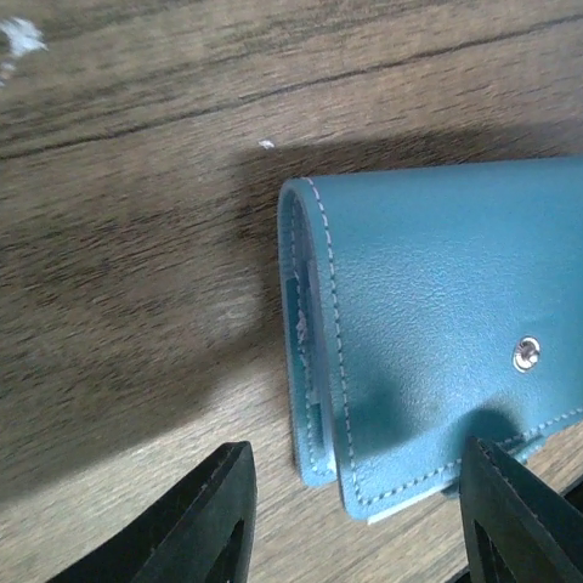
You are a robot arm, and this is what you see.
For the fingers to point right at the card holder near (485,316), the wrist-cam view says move up.
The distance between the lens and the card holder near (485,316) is 9.4 cm.
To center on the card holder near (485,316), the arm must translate right.
